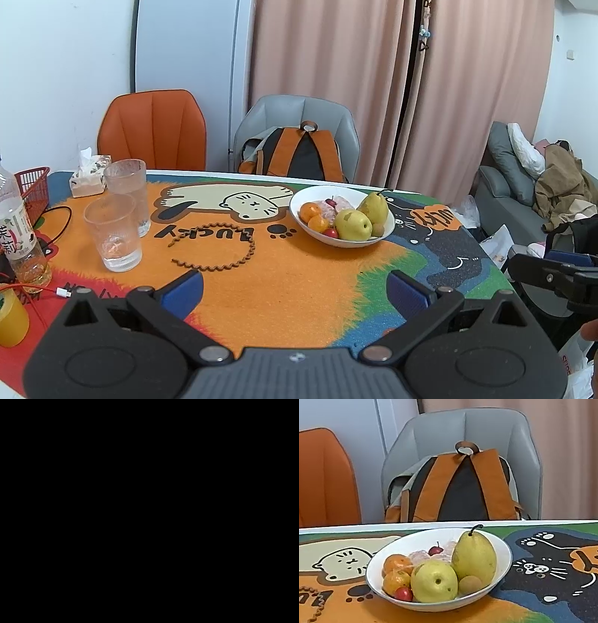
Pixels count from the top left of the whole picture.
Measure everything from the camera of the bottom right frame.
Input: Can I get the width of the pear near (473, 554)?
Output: The pear near (473, 554) is approximately 0.059 meters in width.
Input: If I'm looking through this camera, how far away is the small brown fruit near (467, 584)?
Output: Seen from the camera, the small brown fruit near (467, 584) lies at a depth of 0.459 meters.
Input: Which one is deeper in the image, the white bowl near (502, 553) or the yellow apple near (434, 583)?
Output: Out of the yellow apple near (434, 583) and the white bowl near (502, 553), the one further from the camera is the white bowl.
